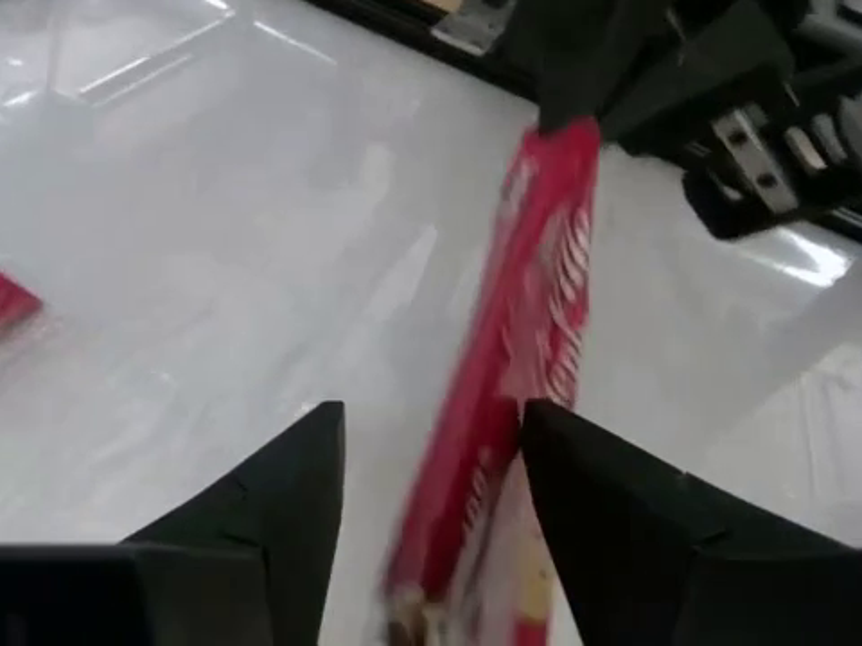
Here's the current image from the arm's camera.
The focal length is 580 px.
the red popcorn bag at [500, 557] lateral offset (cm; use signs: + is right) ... +1.2
